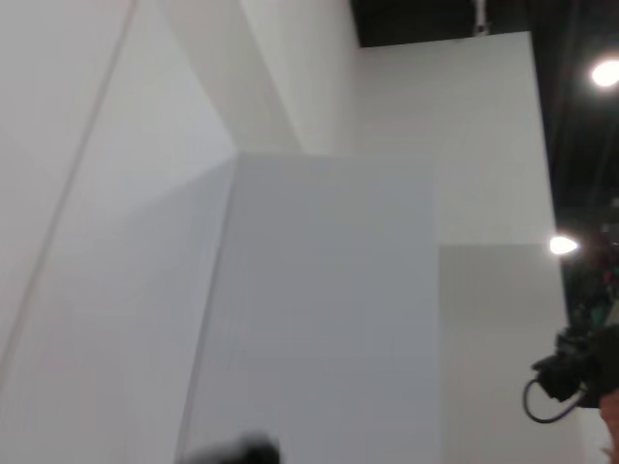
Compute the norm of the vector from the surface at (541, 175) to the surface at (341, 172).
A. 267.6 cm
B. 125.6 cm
B.

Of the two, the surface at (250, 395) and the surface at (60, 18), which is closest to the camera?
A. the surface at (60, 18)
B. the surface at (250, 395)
A.

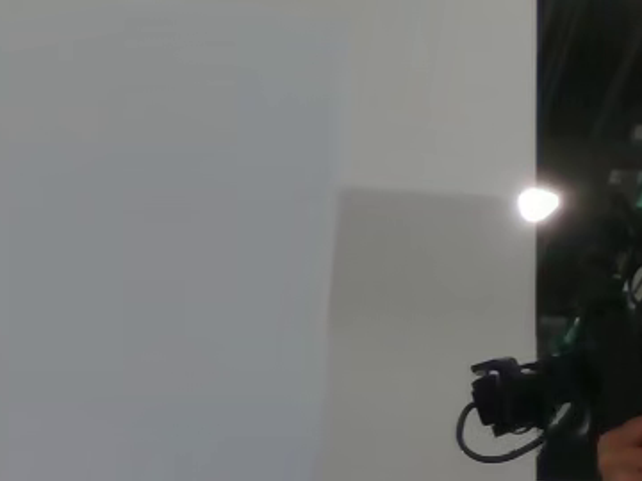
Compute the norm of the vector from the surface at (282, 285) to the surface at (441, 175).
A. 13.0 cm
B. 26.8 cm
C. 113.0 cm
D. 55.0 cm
C.

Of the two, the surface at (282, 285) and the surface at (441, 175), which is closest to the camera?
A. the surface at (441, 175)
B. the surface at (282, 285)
B.

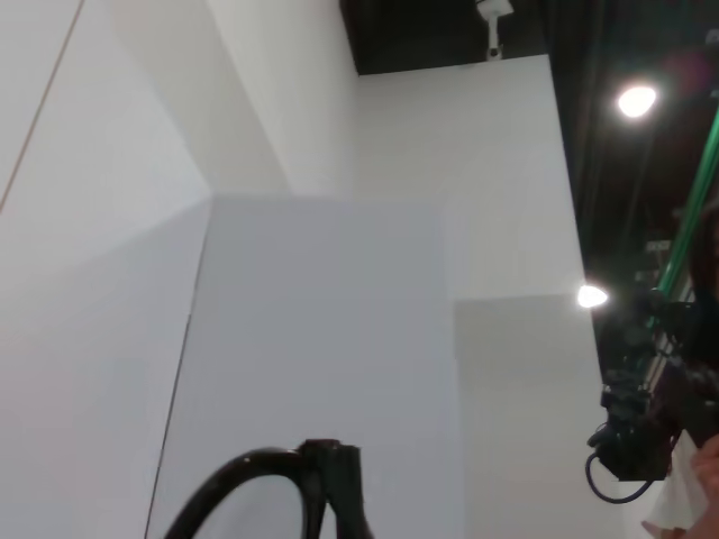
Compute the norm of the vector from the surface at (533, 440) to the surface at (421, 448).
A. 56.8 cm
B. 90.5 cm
B.

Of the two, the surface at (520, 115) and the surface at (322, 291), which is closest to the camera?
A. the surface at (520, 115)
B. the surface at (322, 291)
B.

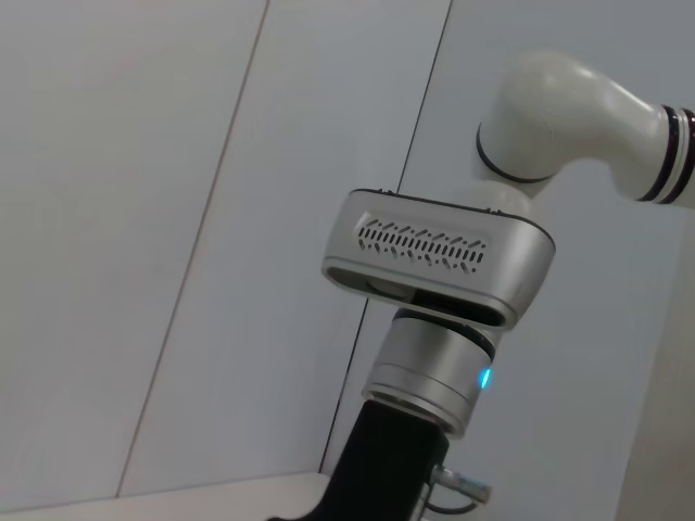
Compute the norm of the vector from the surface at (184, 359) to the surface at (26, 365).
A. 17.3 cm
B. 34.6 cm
A.

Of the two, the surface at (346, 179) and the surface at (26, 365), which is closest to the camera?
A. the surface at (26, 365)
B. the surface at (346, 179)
A.

